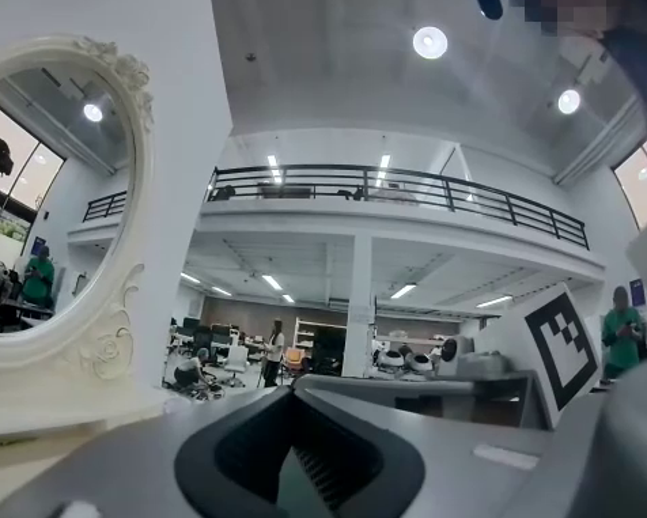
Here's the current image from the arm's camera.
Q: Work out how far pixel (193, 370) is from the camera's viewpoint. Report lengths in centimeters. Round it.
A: 278 cm
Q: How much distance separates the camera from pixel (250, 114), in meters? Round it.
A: 3.34 m
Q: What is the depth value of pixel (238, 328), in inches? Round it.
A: 188 in
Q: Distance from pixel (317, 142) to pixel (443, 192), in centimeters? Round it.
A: 286 cm
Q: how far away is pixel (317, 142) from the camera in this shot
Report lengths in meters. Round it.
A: 4.47 m
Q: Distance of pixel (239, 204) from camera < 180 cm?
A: No
